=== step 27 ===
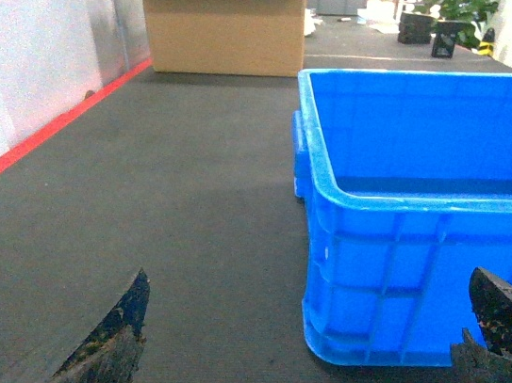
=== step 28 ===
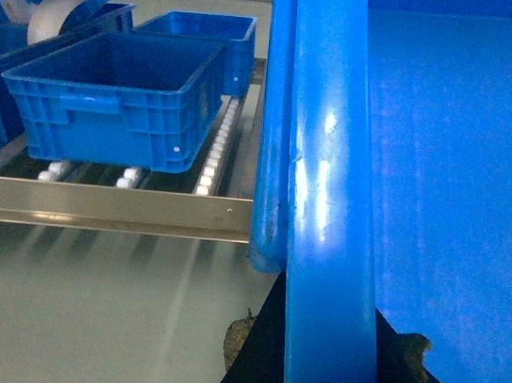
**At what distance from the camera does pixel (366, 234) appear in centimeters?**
6.9

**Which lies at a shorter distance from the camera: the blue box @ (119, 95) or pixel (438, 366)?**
pixel (438, 366)

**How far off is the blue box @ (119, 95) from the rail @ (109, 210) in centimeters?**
20.3

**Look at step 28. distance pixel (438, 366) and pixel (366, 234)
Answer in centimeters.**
17.4

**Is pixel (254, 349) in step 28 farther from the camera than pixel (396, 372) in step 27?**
No.

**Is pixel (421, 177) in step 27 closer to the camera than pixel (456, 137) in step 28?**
No.

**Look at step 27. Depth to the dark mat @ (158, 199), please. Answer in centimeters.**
57.4

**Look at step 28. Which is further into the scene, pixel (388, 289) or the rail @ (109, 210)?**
rail @ (109, 210)

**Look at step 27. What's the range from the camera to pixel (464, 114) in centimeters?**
53.2

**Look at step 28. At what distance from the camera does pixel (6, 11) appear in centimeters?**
100.7

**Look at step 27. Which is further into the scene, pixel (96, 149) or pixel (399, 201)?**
pixel (96, 149)

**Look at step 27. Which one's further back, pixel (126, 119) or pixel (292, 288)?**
pixel (126, 119)

